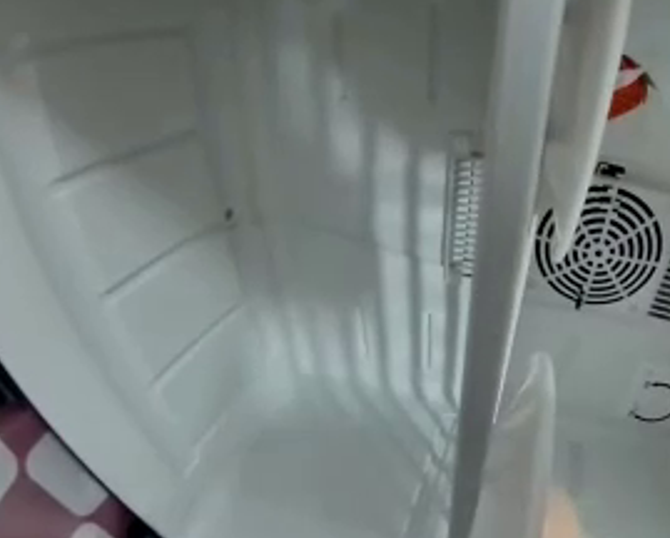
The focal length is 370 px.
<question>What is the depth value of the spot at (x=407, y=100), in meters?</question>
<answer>about 0.236 m</answer>
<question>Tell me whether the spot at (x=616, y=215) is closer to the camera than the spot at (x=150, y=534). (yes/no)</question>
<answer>yes</answer>
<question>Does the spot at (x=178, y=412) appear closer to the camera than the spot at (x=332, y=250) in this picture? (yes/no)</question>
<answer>yes</answer>
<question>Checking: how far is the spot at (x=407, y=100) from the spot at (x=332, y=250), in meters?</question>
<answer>about 0.119 m</answer>
